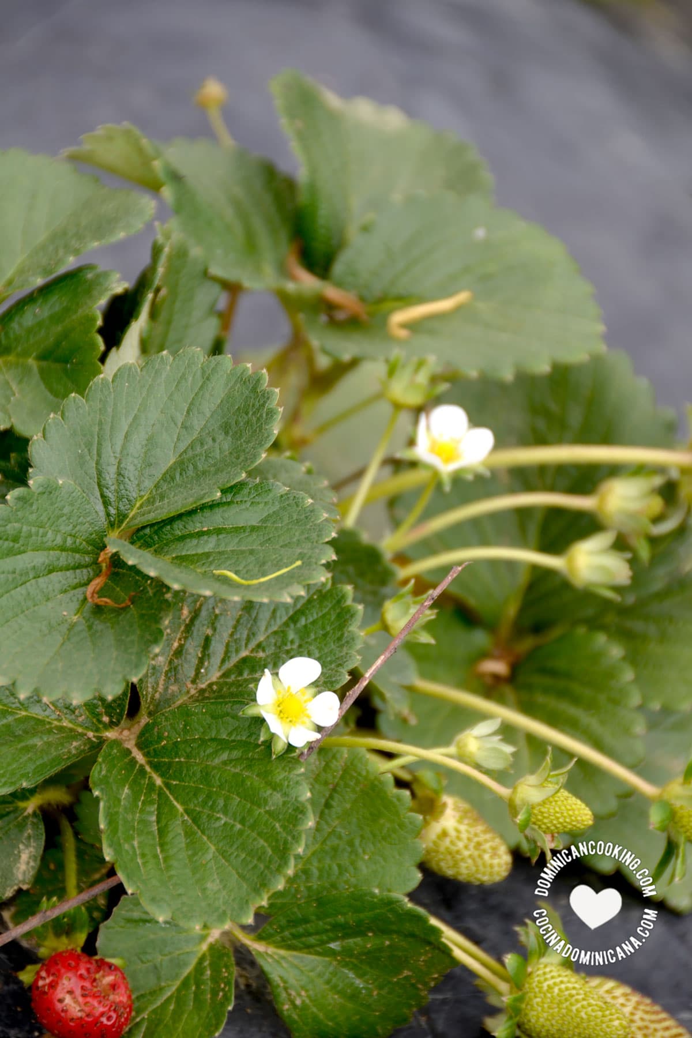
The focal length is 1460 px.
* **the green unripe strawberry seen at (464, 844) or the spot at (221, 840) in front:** The spot at (221, 840)
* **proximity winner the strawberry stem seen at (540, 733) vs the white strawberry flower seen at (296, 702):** The white strawberry flower
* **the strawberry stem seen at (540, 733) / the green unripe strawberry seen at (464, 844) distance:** 42 mm
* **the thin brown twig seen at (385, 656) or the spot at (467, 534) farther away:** The spot at (467, 534)
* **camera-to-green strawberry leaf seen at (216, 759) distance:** 368 mm
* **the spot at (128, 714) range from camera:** 390 mm
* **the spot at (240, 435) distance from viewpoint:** 365 mm
